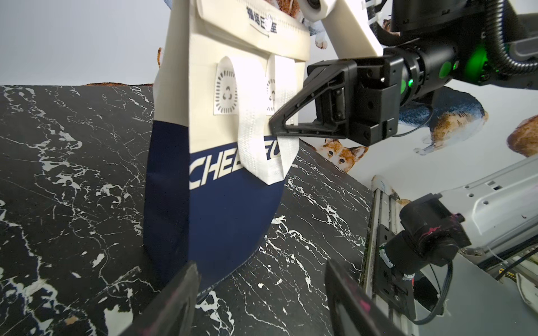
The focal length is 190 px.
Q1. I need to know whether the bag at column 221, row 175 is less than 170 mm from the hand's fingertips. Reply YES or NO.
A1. YES.

